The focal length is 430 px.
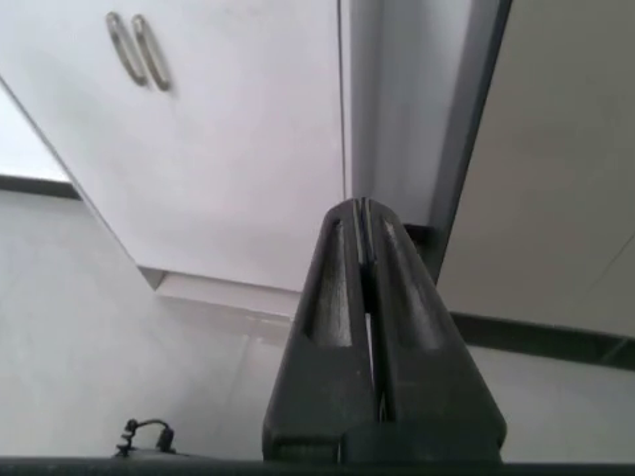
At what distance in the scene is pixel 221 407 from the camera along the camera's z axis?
1.04m

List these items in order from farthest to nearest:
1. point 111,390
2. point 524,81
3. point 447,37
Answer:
1. point 111,390
2. point 447,37
3. point 524,81

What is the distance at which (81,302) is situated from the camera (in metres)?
1.23

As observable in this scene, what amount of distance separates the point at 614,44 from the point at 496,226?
1.116ft

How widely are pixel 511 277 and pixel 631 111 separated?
0.41m

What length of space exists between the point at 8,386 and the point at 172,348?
0.43 m

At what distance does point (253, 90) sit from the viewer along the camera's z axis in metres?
0.60

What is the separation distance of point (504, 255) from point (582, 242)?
0.13 metres

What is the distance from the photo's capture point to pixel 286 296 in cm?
116.7

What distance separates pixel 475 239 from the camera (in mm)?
778

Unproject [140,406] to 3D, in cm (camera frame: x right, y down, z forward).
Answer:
(-43.1, 41.3, 106.4)

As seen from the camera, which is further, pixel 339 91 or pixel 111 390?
pixel 111 390

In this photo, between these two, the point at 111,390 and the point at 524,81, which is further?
the point at 111,390

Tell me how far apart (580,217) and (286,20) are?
1.766 feet

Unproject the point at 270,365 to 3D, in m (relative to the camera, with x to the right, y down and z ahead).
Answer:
(-0.116, 0.318, 1.081)

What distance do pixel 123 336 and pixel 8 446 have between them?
0.34m

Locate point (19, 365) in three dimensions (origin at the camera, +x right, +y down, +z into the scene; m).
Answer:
(-0.781, 0.335, 1.145)

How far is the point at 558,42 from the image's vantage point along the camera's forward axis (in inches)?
18.37

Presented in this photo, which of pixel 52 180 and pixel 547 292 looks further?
pixel 52 180

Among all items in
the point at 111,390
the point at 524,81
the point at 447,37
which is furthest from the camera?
the point at 111,390

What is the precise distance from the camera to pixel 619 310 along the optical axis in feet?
2.85

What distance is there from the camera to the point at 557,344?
1024 mm

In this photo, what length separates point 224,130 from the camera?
671 millimetres
